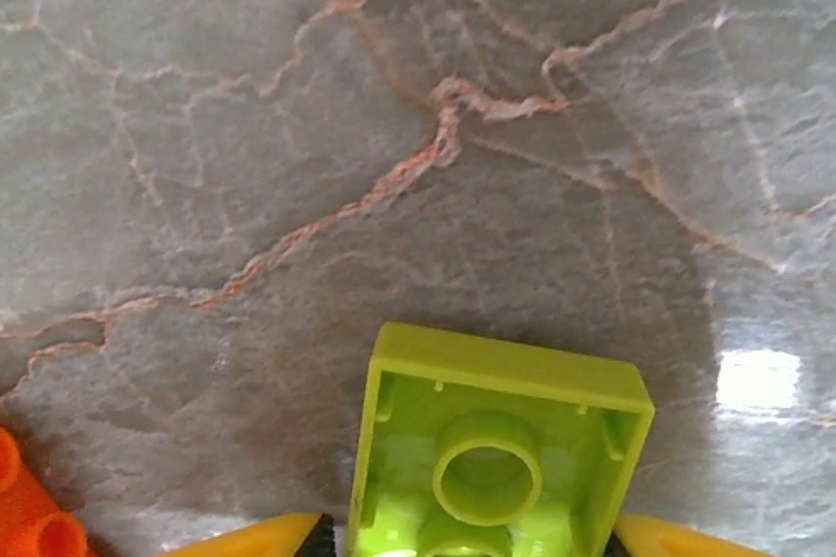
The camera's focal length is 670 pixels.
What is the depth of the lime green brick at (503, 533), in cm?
8.4
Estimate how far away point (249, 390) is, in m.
0.09
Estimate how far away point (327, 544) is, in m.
0.09
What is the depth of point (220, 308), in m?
0.09
